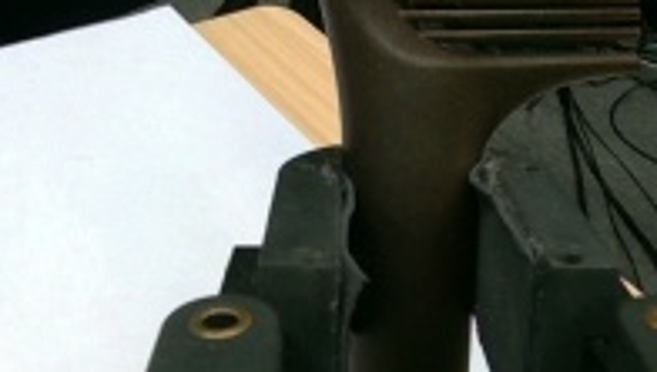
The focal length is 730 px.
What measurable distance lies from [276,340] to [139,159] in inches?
13.17

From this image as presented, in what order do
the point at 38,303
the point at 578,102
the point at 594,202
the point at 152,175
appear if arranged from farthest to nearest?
the point at 578,102 → the point at 594,202 → the point at 152,175 → the point at 38,303

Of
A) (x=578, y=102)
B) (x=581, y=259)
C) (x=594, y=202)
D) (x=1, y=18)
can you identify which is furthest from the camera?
(x=578, y=102)

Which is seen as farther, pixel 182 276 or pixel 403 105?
pixel 182 276

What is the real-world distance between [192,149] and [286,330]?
33.3cm

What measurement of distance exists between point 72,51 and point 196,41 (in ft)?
0.249

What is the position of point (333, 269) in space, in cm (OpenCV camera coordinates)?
(0.1, 0.8, 7.5)

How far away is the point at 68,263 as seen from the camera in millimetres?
335

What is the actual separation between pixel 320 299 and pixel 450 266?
1.08 inches

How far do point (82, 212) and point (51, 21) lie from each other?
0.727 meters

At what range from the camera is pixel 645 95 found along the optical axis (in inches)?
66.90

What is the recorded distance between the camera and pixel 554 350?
75 millimetres

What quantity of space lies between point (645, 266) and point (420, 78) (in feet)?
4.474

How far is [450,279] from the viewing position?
0.097 m

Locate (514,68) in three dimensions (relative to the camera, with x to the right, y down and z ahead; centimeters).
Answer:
(2.4, -1.5, 9.1)

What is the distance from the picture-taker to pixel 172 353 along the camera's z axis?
6.6 cm

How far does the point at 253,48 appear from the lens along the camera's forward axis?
1.631 feet

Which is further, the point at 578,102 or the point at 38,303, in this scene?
the point at 578,102

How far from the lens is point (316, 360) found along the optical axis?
0.250 ft

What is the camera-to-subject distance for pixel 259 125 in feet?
1.378

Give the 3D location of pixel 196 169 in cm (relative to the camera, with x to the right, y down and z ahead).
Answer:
(-7.0, -0.9, 38.8)

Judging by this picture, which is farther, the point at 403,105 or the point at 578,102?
the point at 578,102

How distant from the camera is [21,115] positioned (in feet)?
1.310
